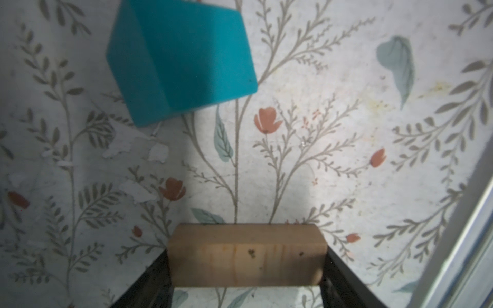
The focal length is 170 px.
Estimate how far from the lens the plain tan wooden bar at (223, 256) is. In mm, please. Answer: It's about 83 mm away.
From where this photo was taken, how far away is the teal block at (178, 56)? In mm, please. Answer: Its depth is about 50 mm.
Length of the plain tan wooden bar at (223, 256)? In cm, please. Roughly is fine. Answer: 8 cm end to end.
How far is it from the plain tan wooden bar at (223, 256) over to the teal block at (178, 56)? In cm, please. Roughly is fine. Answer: About 8 cm apart.
